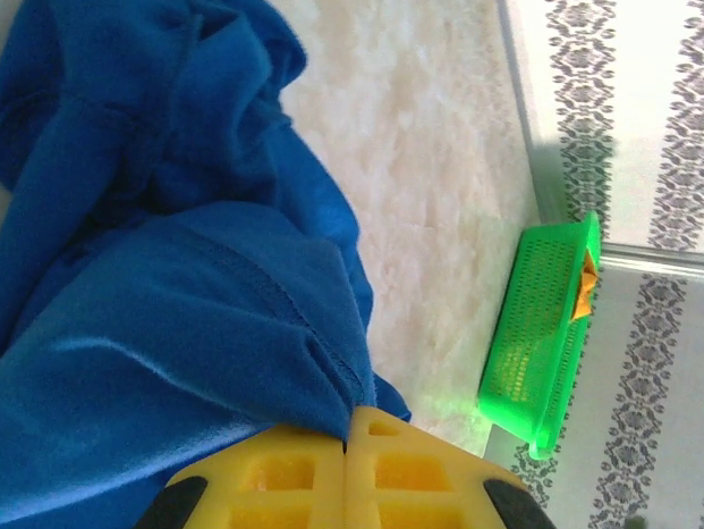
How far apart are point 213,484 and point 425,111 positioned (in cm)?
37.5

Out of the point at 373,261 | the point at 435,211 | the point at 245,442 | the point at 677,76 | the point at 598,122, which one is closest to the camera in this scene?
the point at 245,442

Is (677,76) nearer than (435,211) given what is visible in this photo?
No

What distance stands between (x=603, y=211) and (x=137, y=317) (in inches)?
34.49

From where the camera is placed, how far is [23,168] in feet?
0.475

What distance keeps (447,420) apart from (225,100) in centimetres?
52.4

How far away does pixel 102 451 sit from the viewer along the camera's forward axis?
0.293ft

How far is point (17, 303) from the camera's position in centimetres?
13.3

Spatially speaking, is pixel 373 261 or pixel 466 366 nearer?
pixel 373 261

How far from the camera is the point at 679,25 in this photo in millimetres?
481

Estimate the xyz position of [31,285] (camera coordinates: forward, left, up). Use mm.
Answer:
(134, 100, -7)

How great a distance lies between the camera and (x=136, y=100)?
0.451ft

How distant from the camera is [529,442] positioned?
2.012 feet

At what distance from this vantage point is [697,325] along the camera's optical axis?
780mm

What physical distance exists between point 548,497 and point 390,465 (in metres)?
0.845

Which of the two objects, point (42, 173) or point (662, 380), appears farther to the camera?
point (662, 380)

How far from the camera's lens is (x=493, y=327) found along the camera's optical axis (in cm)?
67.6

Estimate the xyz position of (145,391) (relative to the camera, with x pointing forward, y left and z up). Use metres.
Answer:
(0.087, 0.041, -0.025)

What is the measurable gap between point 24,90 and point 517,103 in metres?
0.587

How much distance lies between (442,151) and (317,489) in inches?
15.96

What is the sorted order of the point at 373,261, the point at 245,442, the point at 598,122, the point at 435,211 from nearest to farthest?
the point at 245,442, the point at 373,261, the point at 435,211, the point at 598,122

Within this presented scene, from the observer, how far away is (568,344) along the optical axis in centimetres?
81.6

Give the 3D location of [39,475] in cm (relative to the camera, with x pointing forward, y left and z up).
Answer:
(9.1, 6.6, -4.4)
